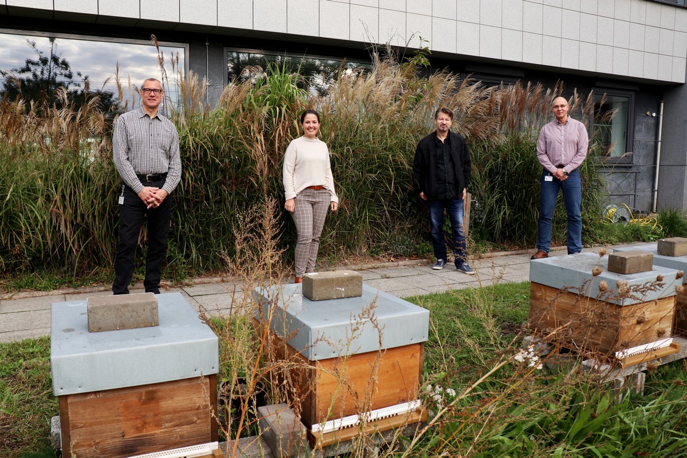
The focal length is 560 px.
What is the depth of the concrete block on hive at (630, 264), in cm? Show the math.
Opposite edges: (607, 262), (653, 262)
Real size ≈ 23.2 cm
Size in the image = 653 − 607 = 46 px
Depth = focal length × real size / size in the image = 560 × 23.2 / 46 = 282.4 cm
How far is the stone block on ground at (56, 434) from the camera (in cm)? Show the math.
Opposite edges: (55, 415), (56, 449)
Real size ≈ 12.9 cm
Size in the image = √((56 − 55)² + (449 − 415)²) = 34 px
Depth = focal length × real size / size in the image = 560 × 12.9 / 34 = 212.5 cm
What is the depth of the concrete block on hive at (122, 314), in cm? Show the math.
Opposite edges: (87, 315), (158, 309)
Real size ≈ 24.1 cm
Size in the image = √((158 − 87)² + (315 − 309)²) = 71 px
Depth = focal length × real size / size in the image = 560 × 24.1 / 71 = 190.1 cm
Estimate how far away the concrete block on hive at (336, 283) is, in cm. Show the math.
Opposite edges: (302, 287), (362, 282)
Real size ≈ 26.0 cm
Size in the image = √((362 − 302)² + (287 − 282)²) = 60 px
Depth = focal length × real size / size in the image = 560 × 26.0 / 60 = 242.7 cm
